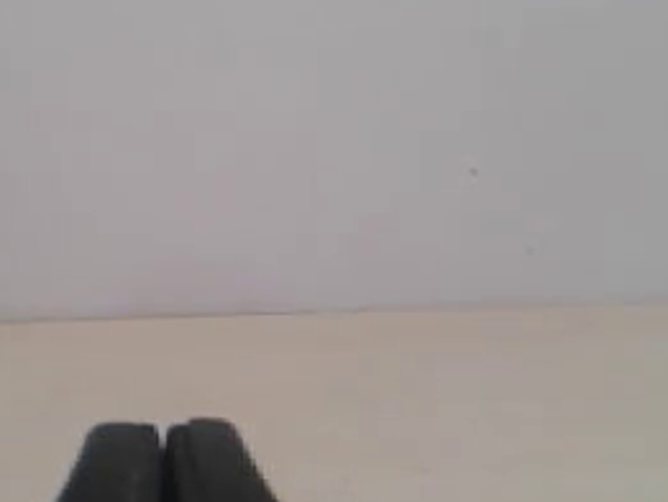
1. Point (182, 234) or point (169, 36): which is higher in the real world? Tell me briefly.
It's point (169, 36).
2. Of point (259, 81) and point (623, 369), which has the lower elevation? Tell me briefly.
Point (623, 369) is lower.
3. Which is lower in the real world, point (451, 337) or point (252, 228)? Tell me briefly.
Point (451, 337) is lower.
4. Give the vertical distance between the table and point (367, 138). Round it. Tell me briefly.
It's 4 inches up.
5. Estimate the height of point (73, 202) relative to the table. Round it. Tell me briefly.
It's 3 inches up.
